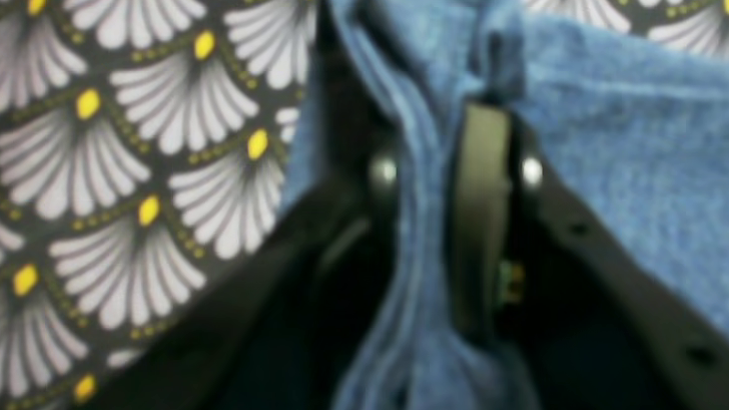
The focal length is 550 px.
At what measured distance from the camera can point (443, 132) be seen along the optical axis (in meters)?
0.11

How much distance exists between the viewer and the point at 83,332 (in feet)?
0.41

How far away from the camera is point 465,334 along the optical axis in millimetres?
103

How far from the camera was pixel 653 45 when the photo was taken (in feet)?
0.35

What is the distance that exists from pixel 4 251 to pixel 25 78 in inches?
1.50

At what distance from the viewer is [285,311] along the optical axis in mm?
75

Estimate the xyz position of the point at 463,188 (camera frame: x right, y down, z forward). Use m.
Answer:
(0.019, -0.003, 0.101)

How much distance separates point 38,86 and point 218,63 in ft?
0.13

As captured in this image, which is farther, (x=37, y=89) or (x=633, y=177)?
(x=37, y=89)

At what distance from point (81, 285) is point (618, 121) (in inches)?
4.67

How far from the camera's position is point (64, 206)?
0.418 feet

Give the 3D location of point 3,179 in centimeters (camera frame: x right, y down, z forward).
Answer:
(-7.8, -0.6, 13.0)

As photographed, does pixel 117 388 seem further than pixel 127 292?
No

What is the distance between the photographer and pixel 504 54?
0.11m

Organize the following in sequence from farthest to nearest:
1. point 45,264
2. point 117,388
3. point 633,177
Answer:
point 45,264
point 633,177
point 117,388

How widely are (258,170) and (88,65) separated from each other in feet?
0.15

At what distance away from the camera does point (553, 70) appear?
0.11m

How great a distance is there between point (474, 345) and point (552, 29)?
0.07 m

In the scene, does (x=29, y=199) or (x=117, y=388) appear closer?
(x=117, y=388)

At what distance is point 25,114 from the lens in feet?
0.43

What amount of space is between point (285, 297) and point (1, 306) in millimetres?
86

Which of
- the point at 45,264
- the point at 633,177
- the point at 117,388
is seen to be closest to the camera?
the point at 117,388

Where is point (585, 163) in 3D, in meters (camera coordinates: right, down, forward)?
(0.046, -0.009, 0.107)
